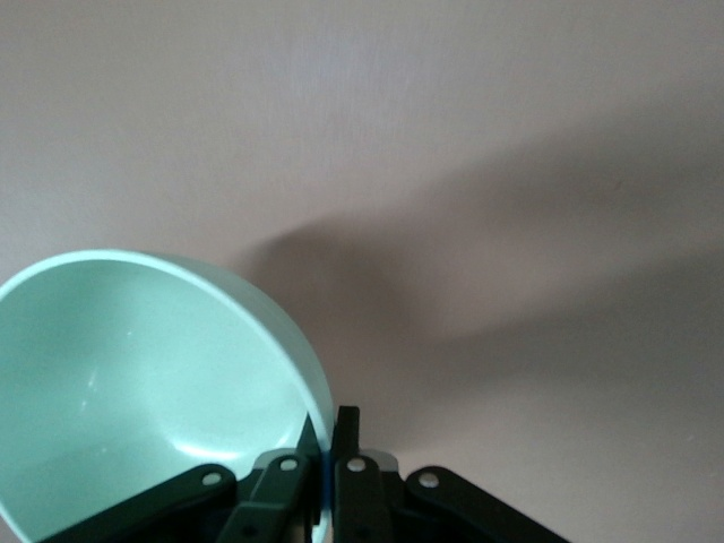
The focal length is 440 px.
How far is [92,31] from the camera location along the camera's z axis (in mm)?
218

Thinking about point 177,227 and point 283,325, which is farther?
point 177,227

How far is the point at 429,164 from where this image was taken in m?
0.198

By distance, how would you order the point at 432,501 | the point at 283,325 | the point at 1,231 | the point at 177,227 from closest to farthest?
the point at 432,501 → the point at 283,325 → the point at 177,227 → the point at 1,231

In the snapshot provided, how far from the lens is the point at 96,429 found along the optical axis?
173 millimetres

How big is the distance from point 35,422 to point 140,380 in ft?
0.122

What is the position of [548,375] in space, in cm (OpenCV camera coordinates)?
(9.0, 5.0, 21.4)

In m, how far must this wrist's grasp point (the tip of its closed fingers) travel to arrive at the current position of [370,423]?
0.088

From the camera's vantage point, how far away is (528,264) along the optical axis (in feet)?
0.659

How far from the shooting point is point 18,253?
27.5cm

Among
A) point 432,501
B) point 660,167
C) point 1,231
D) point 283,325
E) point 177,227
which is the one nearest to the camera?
point 432,501

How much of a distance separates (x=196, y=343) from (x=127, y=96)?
0.452 ft

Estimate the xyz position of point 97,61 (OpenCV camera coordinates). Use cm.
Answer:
(-13.7, -10.9, 22.3)

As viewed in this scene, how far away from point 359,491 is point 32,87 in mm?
272

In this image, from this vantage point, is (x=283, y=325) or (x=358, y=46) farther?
(x=358, y=46)

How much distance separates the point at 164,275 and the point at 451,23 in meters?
0.153

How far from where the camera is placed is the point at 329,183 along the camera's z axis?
212mm

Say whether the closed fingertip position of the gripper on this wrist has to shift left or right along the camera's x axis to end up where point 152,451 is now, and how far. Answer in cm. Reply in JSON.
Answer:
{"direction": "left", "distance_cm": 7.9}

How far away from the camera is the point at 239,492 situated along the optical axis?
111 millimetres

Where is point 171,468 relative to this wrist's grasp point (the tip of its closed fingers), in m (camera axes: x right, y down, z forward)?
(-0.071, 0.023, 0.021)

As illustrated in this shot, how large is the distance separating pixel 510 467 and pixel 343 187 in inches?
6.81

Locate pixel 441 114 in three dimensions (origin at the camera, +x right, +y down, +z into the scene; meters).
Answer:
(0.034, -0.069, 0.191)

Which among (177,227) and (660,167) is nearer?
(660,167)

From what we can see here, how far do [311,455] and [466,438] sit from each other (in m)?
0.137

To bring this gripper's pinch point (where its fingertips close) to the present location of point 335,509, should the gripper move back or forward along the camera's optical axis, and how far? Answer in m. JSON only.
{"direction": "back", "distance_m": 0.071}

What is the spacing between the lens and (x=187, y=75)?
0.700 feet

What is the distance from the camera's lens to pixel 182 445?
0.189 meters
